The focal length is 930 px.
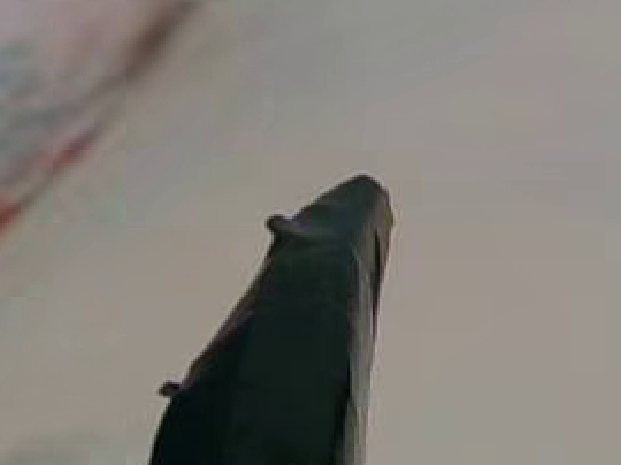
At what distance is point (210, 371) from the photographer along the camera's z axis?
2.98 inches

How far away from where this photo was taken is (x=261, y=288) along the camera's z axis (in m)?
0.08

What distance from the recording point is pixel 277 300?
3.07 inches

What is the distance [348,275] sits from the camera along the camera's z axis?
81 mm

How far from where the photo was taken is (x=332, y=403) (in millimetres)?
70

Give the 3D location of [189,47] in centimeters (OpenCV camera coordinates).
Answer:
(-9.7, -15.0, 75.8)

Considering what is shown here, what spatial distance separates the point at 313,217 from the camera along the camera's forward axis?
90mm

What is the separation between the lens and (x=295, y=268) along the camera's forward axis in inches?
3.20

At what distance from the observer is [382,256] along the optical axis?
10.0 cm

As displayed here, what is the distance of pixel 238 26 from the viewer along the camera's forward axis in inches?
29.72
